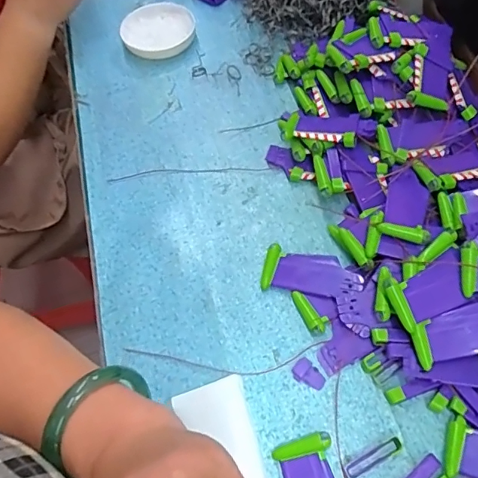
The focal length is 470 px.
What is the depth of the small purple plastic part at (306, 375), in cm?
38.1
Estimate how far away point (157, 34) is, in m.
0.592
